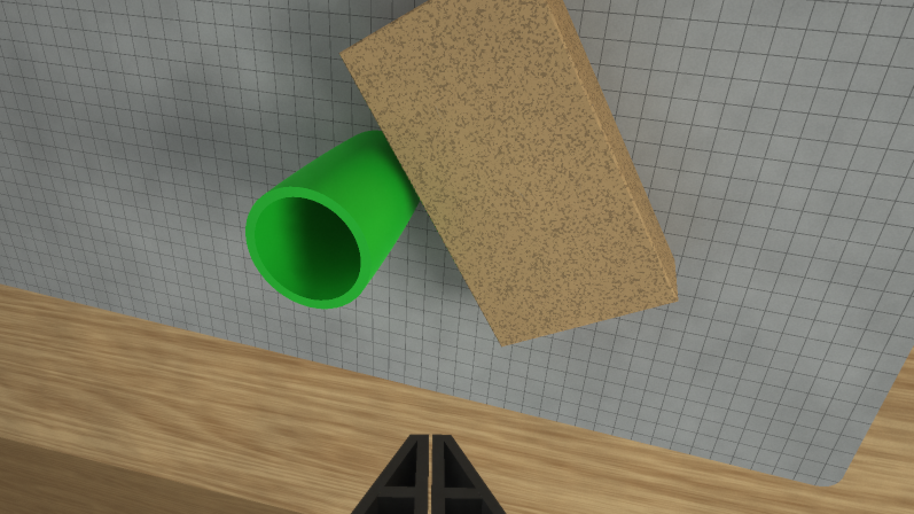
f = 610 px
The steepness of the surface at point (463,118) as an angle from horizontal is 0 degrees.
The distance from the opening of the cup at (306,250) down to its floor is 3.1 in.
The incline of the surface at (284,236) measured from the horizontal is 89 degrees.
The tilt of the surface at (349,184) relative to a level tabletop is 89 degrees.
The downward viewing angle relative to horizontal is 57 degrees.
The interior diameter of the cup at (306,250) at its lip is 1.8 in.
